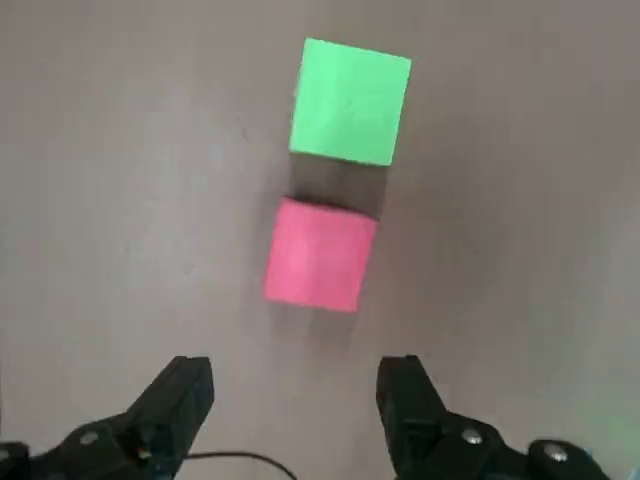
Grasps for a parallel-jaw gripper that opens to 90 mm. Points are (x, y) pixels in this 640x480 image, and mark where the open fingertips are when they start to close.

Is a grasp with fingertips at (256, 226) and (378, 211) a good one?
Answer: Yes

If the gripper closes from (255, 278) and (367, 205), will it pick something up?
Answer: Yes

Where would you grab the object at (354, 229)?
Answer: [[255, 237], [372, 259]]

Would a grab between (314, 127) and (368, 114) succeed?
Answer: No

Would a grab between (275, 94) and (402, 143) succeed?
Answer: Yes

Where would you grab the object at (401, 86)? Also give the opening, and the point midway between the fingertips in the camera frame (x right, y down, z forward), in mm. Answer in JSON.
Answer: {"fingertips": [[276, 99], [404, 123]], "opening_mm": 82, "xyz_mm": [12, -83, 244]}

